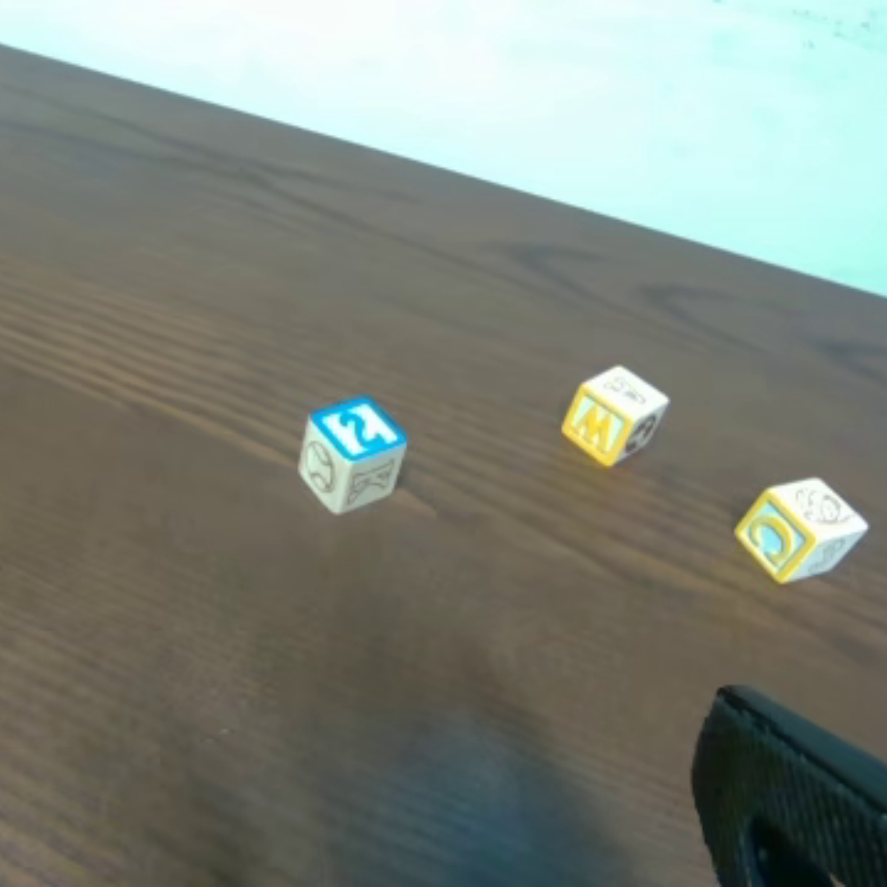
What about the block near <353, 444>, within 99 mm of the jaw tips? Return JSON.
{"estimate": false}

